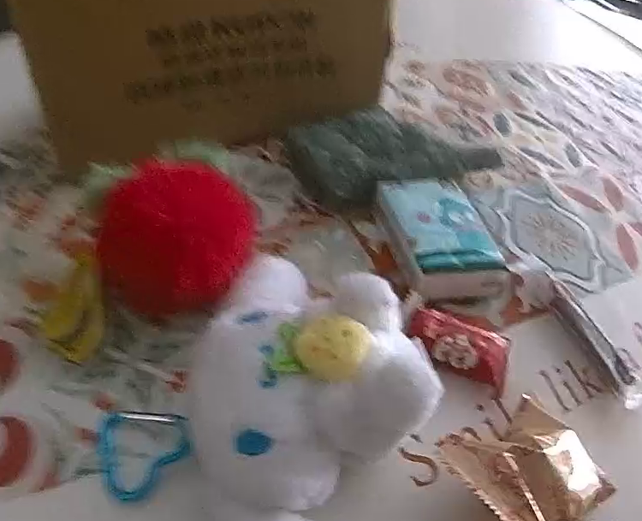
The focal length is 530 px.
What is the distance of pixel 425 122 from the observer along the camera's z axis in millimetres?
416

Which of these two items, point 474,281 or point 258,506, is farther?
point 474,281

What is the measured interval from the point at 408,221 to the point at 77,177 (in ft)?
0.668

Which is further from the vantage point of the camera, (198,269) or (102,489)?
(198,269)

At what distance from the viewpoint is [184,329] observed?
0.246 m

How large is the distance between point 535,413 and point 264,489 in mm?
133

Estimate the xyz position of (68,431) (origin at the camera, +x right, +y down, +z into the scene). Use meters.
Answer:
(-0.109, 0.072, 0.201)

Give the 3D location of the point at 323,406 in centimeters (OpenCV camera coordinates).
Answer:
(0.2, 4.8, 16.9)

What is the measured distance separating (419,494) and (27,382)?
7.35 inches

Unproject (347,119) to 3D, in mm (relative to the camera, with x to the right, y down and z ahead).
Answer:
(21, -96, 351)

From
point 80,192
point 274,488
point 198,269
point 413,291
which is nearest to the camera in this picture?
point 274,488

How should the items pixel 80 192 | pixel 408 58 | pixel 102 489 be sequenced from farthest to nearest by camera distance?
pixel 408 58 → pixel 80 192 → pixel 102 489

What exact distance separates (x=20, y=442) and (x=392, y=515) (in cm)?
16.6

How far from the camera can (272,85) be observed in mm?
331

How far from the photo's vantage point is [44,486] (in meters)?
0.181

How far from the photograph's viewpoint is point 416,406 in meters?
0.169

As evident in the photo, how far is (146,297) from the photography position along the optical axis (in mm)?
223

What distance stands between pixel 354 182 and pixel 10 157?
0.817 feet

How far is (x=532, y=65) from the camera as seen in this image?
1.878ft

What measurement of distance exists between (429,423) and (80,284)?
0.175 metres

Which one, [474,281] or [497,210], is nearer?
[474,281]

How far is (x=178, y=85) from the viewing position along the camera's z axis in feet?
0.987

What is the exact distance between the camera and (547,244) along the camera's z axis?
33.3cm
